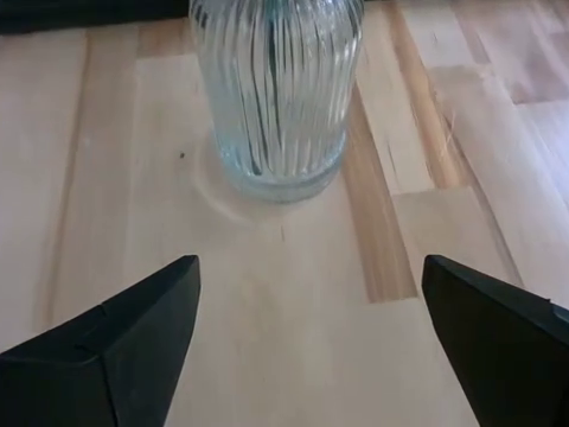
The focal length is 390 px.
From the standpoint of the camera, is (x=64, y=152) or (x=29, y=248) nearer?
(x=29, y=248)

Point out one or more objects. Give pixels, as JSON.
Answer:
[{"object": "ribbed clear glass vase", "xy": [277, 88]}]

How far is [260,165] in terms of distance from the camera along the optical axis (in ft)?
0.567

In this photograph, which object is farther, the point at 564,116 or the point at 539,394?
the point at 564,116

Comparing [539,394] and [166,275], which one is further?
[166,275]

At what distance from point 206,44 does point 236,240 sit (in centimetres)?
8.8

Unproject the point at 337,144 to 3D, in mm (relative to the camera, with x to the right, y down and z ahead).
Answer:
(24, -32, 175)

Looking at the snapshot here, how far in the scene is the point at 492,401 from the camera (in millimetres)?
78

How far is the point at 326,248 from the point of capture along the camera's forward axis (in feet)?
0.601

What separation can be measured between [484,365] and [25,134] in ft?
0.793

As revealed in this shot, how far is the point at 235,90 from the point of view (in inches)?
5.67

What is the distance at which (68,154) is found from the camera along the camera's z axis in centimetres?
20.7

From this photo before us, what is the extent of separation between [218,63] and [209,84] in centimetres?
1.6

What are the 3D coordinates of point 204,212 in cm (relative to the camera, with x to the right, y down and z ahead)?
(-4.0, 0.0, 19.2)

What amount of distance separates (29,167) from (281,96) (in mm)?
151

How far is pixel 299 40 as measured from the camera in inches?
4.89

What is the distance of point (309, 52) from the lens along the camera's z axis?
12.7 centimetres

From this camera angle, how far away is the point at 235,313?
170mm
